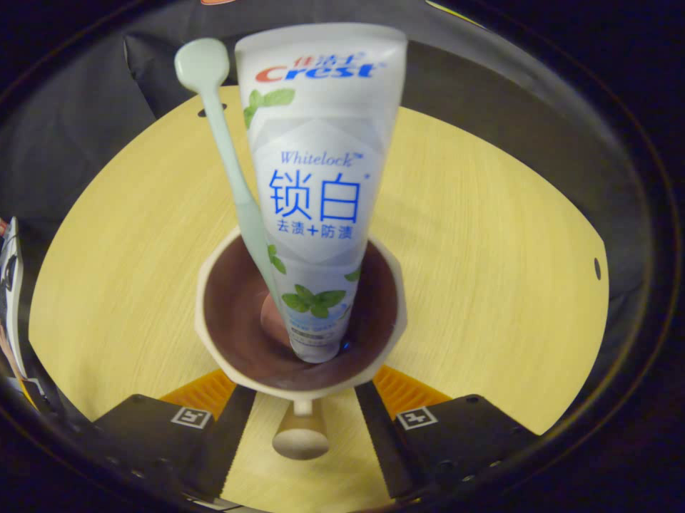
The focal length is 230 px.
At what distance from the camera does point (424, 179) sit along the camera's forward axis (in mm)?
236

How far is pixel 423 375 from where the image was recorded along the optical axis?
0.535 feet

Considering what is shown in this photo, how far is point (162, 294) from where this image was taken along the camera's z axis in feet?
0.521

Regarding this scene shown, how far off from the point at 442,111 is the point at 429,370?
43.8 centimetres

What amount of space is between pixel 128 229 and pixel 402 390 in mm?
307

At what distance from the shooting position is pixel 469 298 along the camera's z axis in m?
0.191

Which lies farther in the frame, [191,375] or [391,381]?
[191,375]

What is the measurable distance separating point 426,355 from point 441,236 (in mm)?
126

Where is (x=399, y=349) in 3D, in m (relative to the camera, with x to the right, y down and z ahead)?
(0.049, 0.085, 0.170)

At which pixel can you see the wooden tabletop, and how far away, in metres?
(489, 285), 0.198 metres

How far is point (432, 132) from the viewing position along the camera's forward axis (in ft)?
0.926

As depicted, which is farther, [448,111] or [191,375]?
[448,111]

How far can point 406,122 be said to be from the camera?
28.7 centimetres

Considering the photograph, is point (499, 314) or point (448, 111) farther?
point (448, 111)

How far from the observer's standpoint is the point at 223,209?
0.194 m

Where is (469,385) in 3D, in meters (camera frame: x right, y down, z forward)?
(0.130, 0.136, 0.161)

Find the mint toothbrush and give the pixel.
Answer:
(225, 157)

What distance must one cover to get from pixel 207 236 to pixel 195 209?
0.040 metres

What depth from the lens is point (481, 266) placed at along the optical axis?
20.4 centimetres
